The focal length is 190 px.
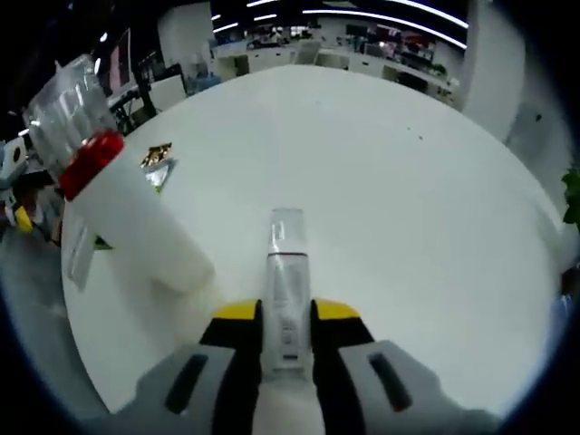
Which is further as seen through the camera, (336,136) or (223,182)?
(336,136)

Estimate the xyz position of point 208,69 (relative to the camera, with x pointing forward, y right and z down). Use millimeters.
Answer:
(2519, -1481, -2746)

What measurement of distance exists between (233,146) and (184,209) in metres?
0.122

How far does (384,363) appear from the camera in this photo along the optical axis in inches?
1.82

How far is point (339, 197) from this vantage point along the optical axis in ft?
0.612

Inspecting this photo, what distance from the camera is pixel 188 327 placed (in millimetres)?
115

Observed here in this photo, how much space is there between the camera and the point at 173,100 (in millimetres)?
1430

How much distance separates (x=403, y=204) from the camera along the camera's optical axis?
177 mm

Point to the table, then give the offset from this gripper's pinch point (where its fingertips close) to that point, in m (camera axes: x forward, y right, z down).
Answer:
(408, 208), offset (0.045, 0.116, -0.063)

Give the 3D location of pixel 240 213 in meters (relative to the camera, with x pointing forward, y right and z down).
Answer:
(0.180, -0.046, -0.003)

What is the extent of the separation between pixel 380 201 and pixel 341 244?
0.069 m

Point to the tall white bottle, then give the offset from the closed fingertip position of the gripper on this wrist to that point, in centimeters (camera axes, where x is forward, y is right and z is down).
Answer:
(131, 217), offset (-6.2, -8.4, -5.5)

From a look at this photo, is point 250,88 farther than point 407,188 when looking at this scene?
Yes

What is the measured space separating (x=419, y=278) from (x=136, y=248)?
0.665 ft

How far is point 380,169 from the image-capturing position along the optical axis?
212 mm

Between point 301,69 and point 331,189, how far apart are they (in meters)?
0.799

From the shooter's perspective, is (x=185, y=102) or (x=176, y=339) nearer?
(x=176, y=339)

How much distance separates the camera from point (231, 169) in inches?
8.76

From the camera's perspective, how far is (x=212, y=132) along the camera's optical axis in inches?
11.63
